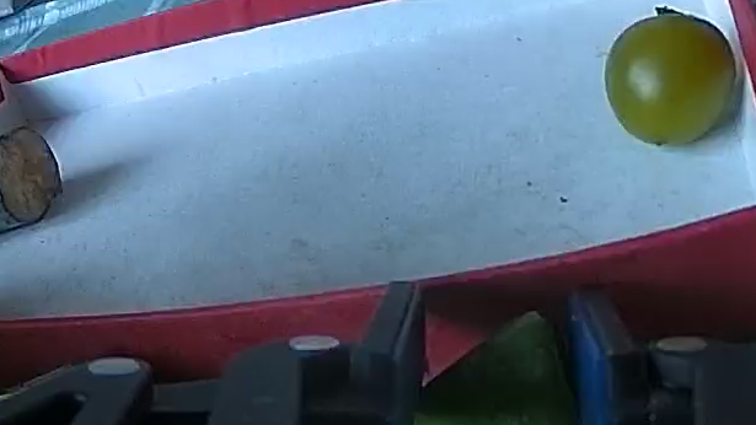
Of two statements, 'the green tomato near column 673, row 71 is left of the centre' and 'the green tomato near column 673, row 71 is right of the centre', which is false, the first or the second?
the first
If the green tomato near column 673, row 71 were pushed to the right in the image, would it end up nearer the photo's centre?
no
